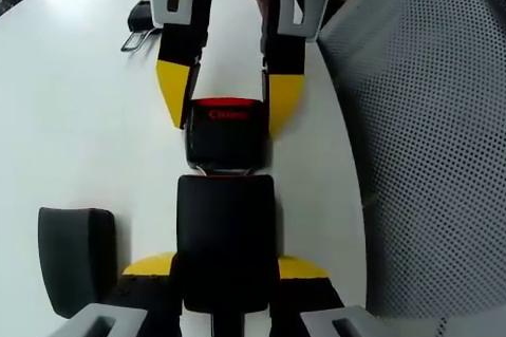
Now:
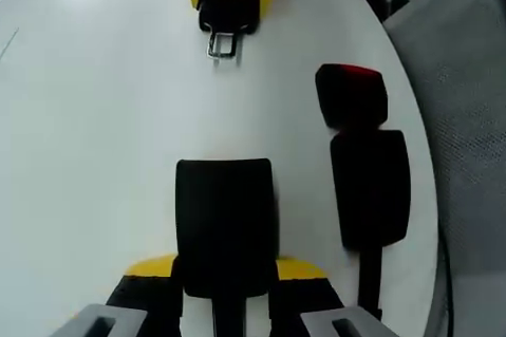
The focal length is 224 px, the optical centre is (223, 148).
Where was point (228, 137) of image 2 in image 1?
[100, 181]
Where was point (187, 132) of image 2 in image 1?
[72, 175]
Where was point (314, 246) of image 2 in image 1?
hidden
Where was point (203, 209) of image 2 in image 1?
[51, 241]
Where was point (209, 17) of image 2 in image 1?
moved
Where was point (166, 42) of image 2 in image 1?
[75, 90]
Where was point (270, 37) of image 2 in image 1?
hidden
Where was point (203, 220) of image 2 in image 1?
[51, 249]
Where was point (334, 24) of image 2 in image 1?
[242, 47]
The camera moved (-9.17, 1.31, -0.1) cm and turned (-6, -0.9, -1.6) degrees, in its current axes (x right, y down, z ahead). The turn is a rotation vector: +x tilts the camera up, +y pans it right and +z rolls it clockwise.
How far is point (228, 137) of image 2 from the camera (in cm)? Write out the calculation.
In image 1: (100, 181)
Lens distortion: too large to triangulate
Depth by eye ≈ 14.9 cm
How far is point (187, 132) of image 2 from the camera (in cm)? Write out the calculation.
In image 1: (72, 175)
Lens distortion: too large to triangulate
Depth by eye ≈ 15.1 cm
